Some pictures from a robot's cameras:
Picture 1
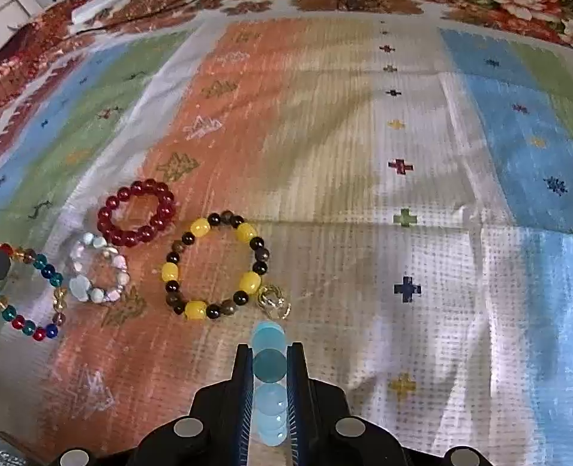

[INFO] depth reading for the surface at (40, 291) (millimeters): 251
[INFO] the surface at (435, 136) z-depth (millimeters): 303
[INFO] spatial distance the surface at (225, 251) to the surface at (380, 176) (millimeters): 130
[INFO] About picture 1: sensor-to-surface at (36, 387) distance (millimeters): 199
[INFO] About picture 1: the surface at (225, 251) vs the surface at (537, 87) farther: surface at (537, 87)
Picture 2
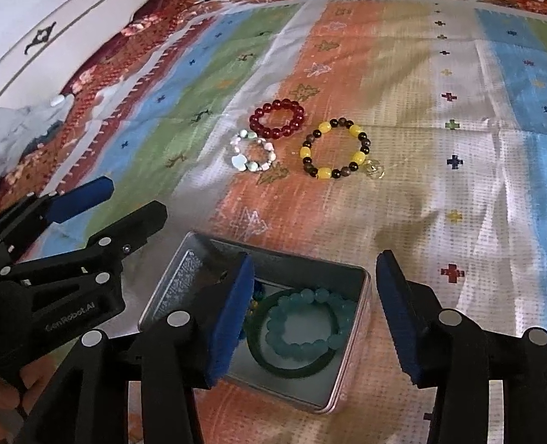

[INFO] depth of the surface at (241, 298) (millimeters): 107
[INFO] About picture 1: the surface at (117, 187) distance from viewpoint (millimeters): 316
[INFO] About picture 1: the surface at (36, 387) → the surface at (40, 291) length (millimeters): 84
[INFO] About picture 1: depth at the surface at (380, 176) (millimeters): 278
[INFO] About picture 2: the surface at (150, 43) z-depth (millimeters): 689
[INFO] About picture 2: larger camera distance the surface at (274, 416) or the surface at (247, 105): surface at (247, 105)
